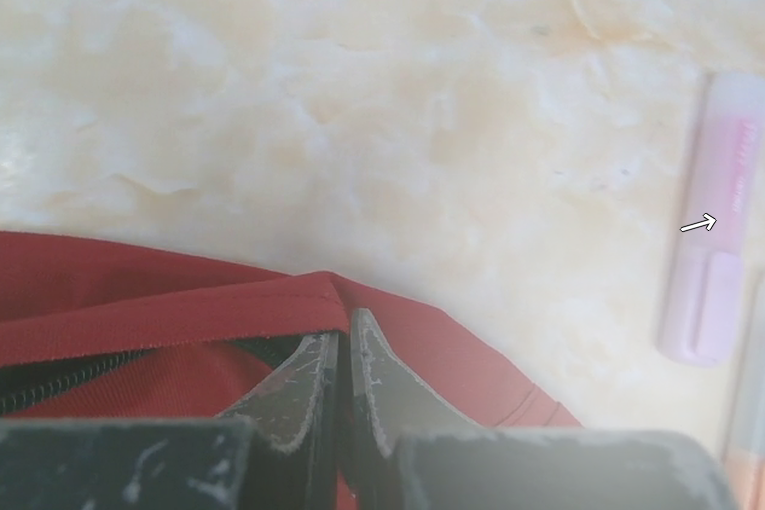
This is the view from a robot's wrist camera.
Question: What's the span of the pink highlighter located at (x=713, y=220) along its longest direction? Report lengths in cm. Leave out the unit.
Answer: 11.9

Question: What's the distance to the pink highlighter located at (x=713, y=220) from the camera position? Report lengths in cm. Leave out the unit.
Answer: 20.3

